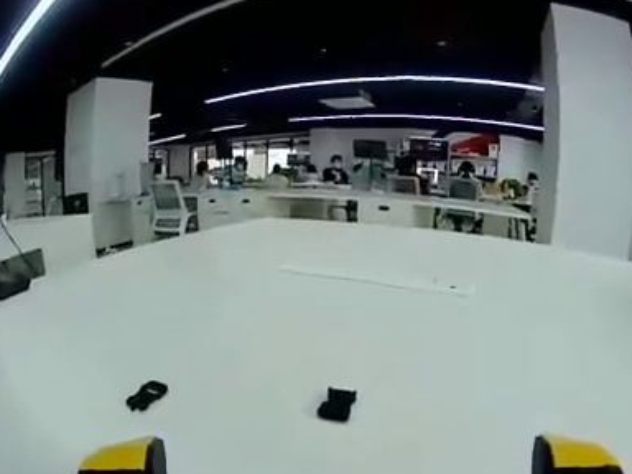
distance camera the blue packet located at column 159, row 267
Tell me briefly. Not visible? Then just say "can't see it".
can't see it
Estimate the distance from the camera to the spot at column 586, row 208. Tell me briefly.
Roughly 1960 millimeters.
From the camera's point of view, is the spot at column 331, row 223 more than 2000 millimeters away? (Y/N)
N
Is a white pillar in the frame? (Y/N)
Y
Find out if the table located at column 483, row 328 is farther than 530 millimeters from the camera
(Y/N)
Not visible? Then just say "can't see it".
N
